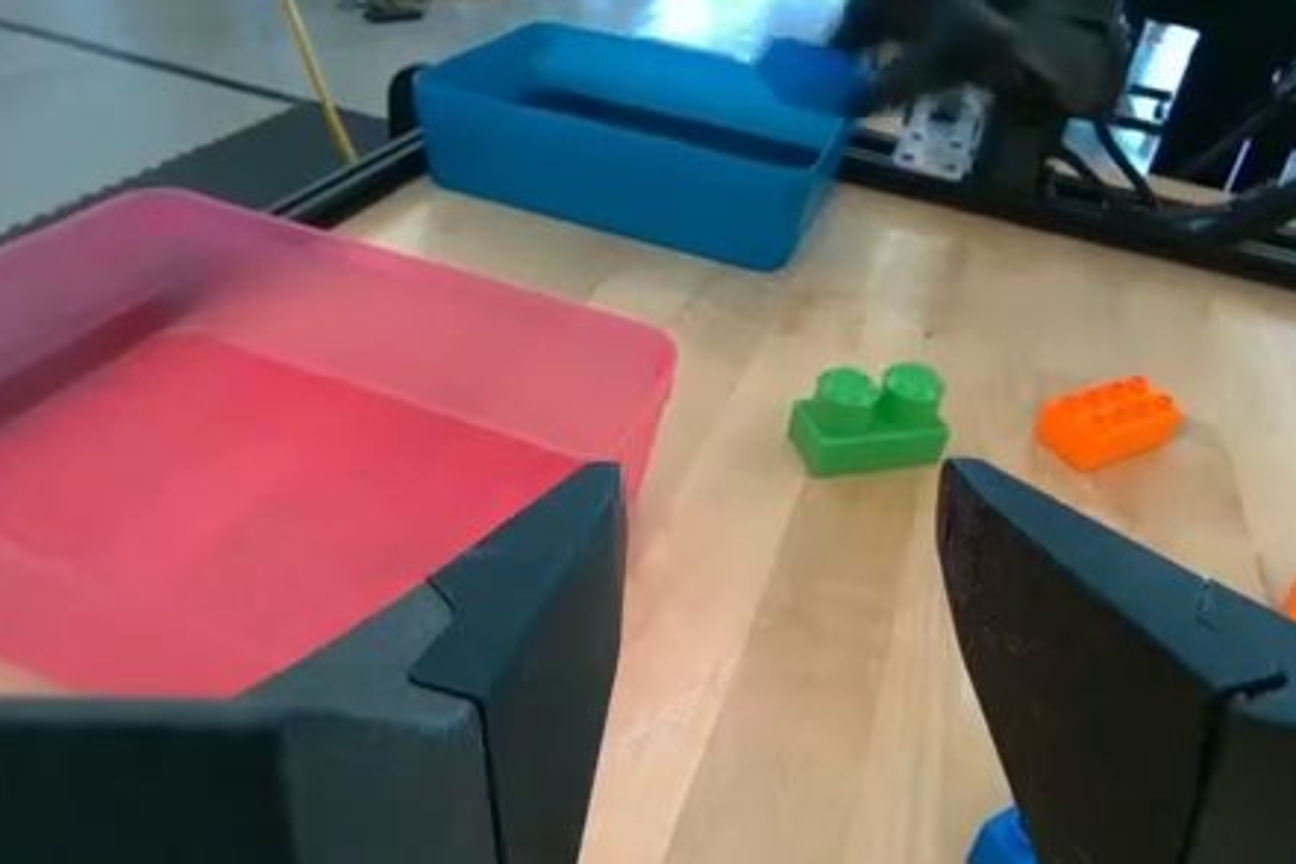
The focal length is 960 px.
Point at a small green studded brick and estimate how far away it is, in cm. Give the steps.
Position in the image: (865, 427)
Edge pixels: (788, 426), (937, 412)
Size in pixels = sqrt((937 - 788)^2 + (426 - 412)^2) = 150 px
True size: about 6.4 cm
Distance from the camera = focal length * true size / size in pixels = 960 * 6.4 / 150 = 41.0 cm
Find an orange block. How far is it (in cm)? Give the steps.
Position in the image: (1106, 424)
Edge pixels: (1096, 384), (1120, 457)
Size in pixels = sqrt((1120 - 1096)^2 + (457 - 384)^2) = 77 px
True size: about 3.6 cm
Distance from the camera = focal length * true size / size in pixels = 960 * 3.6 / 77 = 44.9 cm
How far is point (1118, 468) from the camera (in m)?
0.441
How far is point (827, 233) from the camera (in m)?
0.626
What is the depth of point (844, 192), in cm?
68.9
